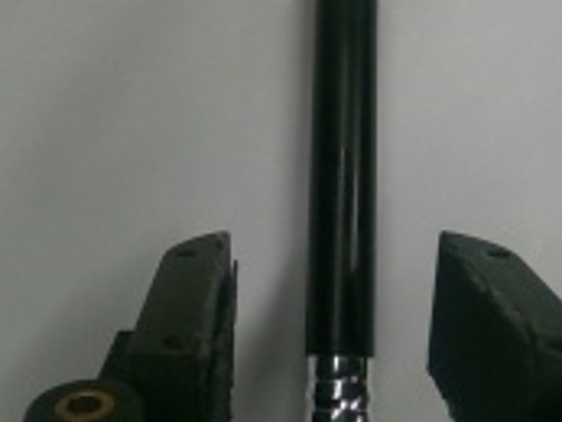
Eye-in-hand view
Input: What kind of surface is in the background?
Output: A plain, light grey surface.
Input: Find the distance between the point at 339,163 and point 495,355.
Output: 5.3 centimeters
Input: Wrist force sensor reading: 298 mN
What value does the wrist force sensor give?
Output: The wrist force sensor reads 298 mN.
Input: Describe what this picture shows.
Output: A glossy black rod with a shiny silver section at its lower end sits between two dark gripper fingers against a plain light grey surface.
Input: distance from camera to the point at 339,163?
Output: 12.5 centimeters
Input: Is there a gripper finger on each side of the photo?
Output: Yes, there is one on the left and one on the right.
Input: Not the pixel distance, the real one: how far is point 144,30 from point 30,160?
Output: 3.4 centimeters
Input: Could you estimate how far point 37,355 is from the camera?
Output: 12.4 centimeters
